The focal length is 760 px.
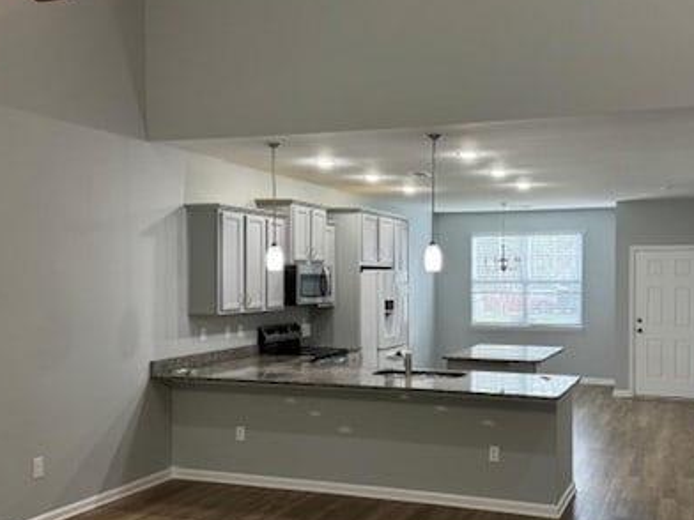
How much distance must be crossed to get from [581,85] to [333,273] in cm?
445

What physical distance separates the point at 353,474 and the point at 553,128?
9.70 feet

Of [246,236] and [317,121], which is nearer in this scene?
[317,121]

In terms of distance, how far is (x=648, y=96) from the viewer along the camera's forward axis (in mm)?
4513

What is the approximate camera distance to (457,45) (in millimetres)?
5046

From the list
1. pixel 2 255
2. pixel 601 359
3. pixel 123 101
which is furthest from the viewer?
pixel 601 359

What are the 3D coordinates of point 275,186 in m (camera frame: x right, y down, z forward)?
(-0.73, -0.75, 7.92)

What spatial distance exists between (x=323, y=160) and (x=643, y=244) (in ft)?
16.7

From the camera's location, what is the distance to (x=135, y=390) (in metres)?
6.01

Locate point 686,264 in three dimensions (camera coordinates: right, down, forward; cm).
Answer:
(444, 6, 959)

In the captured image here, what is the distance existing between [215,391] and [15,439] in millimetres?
1638

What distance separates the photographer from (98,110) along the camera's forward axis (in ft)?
18.6

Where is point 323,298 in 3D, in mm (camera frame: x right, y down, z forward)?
(-247, 411, 8128)

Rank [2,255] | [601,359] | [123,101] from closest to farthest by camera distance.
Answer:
1. [2,255]
2. [123,101]
3. [601,359]

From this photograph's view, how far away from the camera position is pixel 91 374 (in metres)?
5.57

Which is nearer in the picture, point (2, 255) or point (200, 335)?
point (2, 255)

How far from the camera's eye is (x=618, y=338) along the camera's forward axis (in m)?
9.89

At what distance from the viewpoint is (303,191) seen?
28.3ft

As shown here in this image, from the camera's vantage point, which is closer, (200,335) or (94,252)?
(94,252)

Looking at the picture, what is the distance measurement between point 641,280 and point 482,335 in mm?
2907

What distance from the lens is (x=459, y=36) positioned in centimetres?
504

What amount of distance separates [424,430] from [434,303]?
22.3 feet

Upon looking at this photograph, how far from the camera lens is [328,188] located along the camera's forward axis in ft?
30.2
